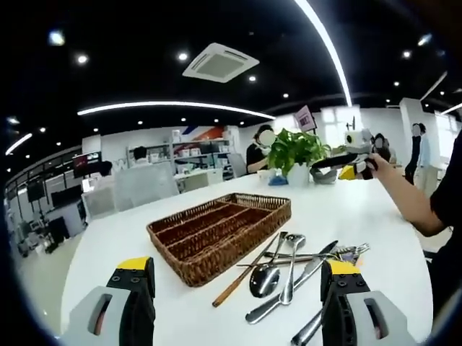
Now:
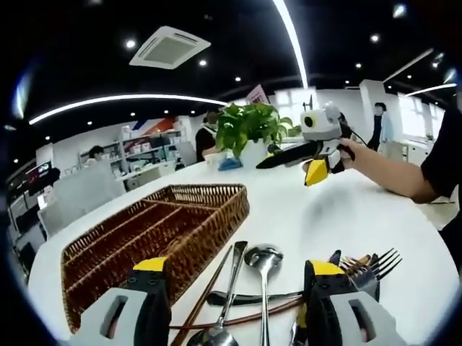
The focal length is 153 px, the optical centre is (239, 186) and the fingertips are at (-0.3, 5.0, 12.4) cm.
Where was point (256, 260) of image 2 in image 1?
[292, 238]
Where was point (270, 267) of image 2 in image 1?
[299, 242]
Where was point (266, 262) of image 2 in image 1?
[298, 239]
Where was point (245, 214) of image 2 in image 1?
[288, 218]
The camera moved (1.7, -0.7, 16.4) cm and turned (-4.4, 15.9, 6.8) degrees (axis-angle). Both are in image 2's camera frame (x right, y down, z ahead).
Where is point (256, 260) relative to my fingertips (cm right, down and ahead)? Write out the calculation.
Same point in image 1: (292, 238)
Lens distortion: small
Without the rotation = (292, 238) rotated by (4.4, -15.9, -6.8) degrees = (252, 219)
Shift in y = 219 - 260 = -41 px
Pixels from centre = 219 - 186 = 33 px
Depth = (focal length × move down - pixels from centre × move ahead) / shift = (153 × (-0.7) - 33 × 16.4) / (-41) = (-107.1 - 541.2) / (-41) = -648.3 / (-41) = 15.8 cm
Right of the camera ≈ 2.0 cm
Down from the camera ≈ 8.4 cm
From the fingertips = (right, down, depth) - fingertips = (2.0, 8.4, 15.8) - (-0.3, 5.0, 12.4) = (2.3, 3.4, 3.4) cm
Between the fingers? no
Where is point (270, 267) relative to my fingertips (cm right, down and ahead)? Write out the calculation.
Same point in image 1: (299, 242)
Lens distortion: noticeable, but triangulation still works here
Without the rotation = (299, 242) rotated by (4.4, -15.9, -6.8) degrees = (258, 221)
Shift in y = 221 - 267 = -46 px
Pixels from centre = 221 - 186 = 35 px
Depth = (focal length × move down - pixels from centre × move ahead) / shift = (153 × (-0.7) - 35 × 16.4) / (-46) = (-107.1 - 574) / (-46) = -681.1 / (-46) = 14.8 cm
Right of the camera ≈ 3.4 cm
Down from the camera ≈ 8.9 cm
From the fingertips = (right, down, depth) - fingertips = (3.4, 8.9, 14.8) - (-0.3, 5.0, 12.4) = (3.7, 3.9, 2.4) cm
Between the fingers? no
